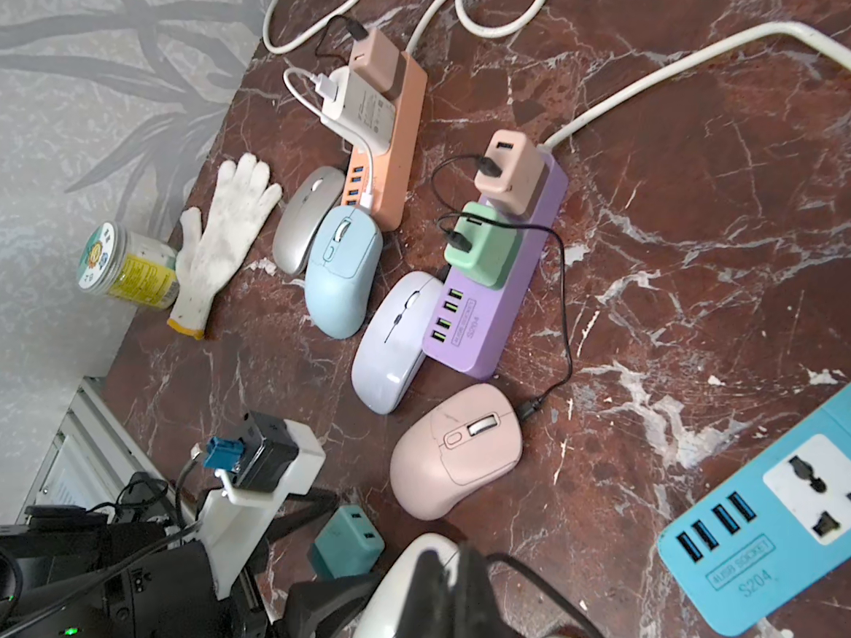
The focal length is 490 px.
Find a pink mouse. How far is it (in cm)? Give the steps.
Location: (459, 448)
Edges: (394, 492), (513, 411)
Apparent size = sqrt((513 - 394)**2 + (492 - 411)**2) = 144 px
True size ~ 9.8 cm
Distance from the camera = focal length * true size / apparent size = 490 * 9.8 / 144 = 33.3 cm
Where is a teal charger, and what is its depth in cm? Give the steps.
Location: (348, 546)
Edges: (322, 530), (373, 566)
Apparent size = sqrt((373 - 322)**2 + (566 - 530)**2) = 62 px
True size ~ 4.5 cm
Distance from the camera = focal length * true size / apparent size = 490 * 4.5 / 62 = 35.6 cm
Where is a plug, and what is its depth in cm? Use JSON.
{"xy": [513, 187], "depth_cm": 31.5}
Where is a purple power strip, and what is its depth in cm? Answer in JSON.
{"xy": [479, 312], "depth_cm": 34.6}
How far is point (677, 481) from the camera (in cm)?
28.3
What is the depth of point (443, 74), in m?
0.477
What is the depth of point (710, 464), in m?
0.277
